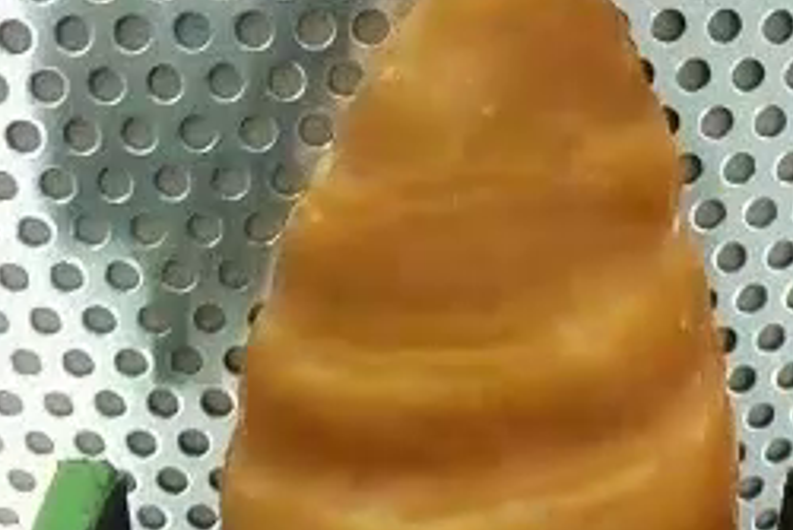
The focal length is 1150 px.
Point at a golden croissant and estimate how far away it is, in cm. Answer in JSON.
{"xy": [483, 458], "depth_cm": 12.6}
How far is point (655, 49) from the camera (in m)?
0.156
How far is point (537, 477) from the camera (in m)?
0.126
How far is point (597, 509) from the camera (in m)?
0.127
